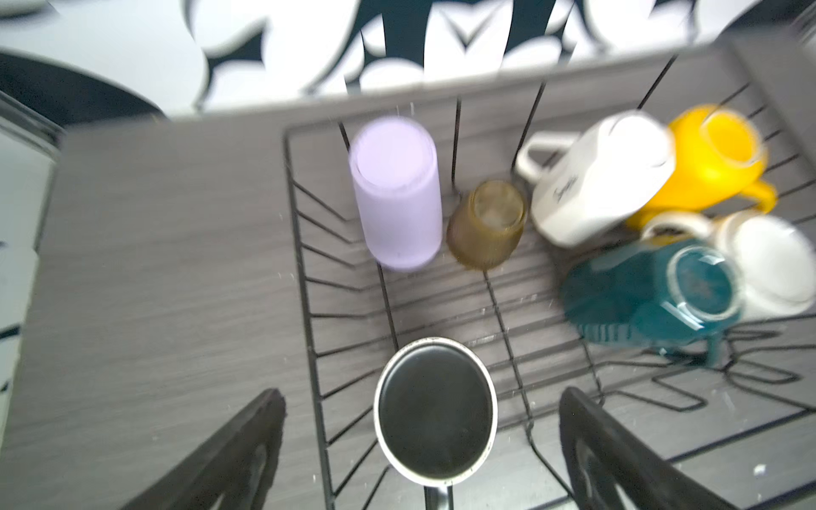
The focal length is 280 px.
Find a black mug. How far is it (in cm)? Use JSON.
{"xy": [434, 395], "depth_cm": 18.6}
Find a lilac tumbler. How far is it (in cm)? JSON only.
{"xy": [392, 154], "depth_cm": 19.6}
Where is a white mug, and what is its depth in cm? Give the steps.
Pixel: (616, 165)
Edge pixels: (587, 130), (616, 223)
Apparent span = √((616 - 587)² + (223 - 130)²) = 97 px
Real span ≈ 7.9 cm
Distance from the camera = focal length × real span / apparent span = 280 × 7.9 / 97 = 22.8 cm
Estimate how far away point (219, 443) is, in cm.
6.7
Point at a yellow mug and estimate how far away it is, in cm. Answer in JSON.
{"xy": [721, 149], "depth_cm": 23.8}
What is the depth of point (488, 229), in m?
0.237
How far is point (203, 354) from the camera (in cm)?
30.2
